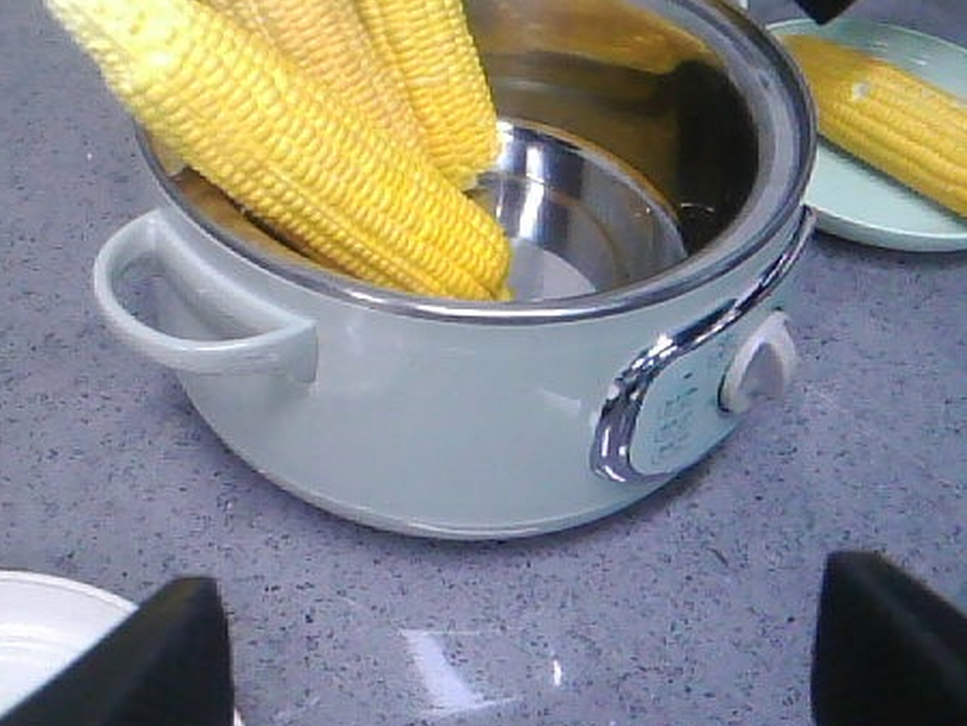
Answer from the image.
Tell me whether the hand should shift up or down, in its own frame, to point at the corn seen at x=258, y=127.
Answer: Move the gripper up.
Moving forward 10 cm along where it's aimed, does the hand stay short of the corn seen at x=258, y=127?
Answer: Yes.
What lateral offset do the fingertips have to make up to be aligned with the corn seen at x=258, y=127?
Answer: Around 7.4 cm to the left.
